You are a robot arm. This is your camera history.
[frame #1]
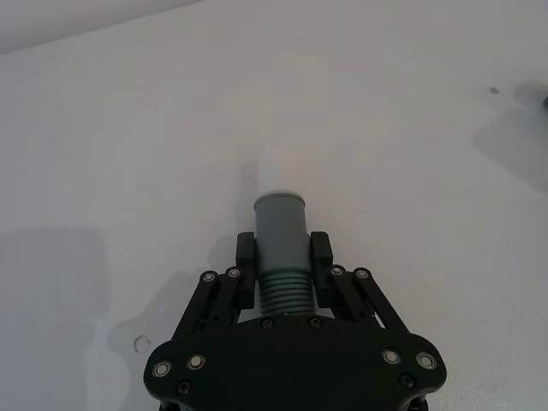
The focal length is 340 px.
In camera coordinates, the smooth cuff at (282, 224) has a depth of 0.158 meters.
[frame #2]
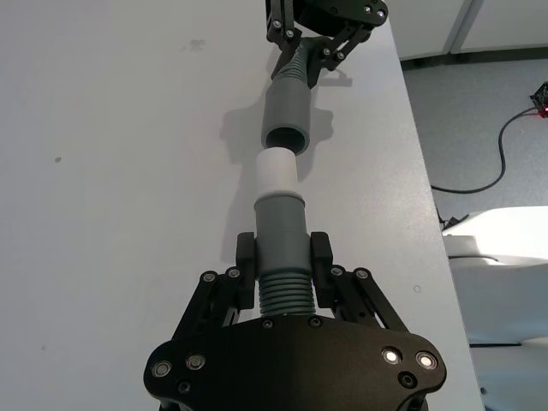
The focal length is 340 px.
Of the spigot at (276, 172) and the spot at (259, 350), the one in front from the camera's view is the spot at (259, 350).
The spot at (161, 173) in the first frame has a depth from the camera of 0.208 meters.
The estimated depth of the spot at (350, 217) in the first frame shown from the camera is 0.189 meters.
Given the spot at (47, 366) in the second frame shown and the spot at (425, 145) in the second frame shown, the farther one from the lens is the spot at (425, 145) in the second frame shown.
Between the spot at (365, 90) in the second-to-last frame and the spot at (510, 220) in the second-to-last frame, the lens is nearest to the spot at (510, 220) in the second-to-last frame.
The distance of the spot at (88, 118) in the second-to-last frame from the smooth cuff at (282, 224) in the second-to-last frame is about 0.163 meters.
